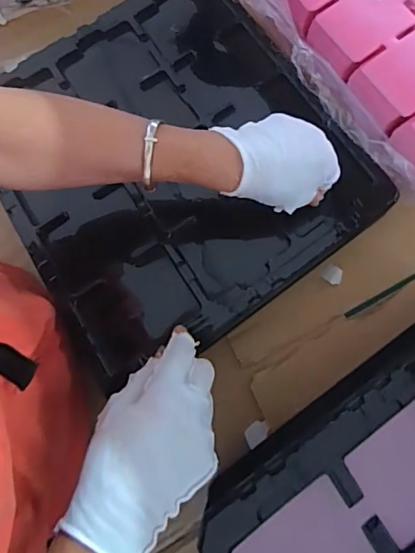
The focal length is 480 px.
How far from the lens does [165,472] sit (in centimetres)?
36.7

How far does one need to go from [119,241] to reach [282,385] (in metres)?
0.25

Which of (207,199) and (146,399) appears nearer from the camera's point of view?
(146,399)

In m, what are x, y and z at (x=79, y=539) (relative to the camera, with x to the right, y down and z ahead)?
(-0.072, 0.147, 0.353)

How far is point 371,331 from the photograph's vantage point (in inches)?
20.34

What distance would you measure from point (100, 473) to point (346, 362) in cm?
26.4

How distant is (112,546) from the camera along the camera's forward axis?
0.36 m

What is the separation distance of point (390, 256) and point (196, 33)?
338mm

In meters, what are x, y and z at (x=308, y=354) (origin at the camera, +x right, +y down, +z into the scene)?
(0.109, 0.070, 0.525)

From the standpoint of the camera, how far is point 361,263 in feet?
1.71

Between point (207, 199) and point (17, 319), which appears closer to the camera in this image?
point (17, 319)

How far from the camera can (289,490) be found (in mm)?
419

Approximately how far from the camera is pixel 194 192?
2.014ft

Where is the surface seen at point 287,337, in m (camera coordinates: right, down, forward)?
(0.089, 0.053, 0.531)

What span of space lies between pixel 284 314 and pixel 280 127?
21.1cm

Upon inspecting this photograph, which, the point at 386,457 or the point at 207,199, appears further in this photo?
the point at 207,199

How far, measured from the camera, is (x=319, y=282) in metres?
0.53

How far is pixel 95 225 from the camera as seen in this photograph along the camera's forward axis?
0.66m

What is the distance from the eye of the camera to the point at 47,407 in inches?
17.71

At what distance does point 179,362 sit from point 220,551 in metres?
0.14

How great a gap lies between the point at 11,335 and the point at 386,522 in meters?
0.31
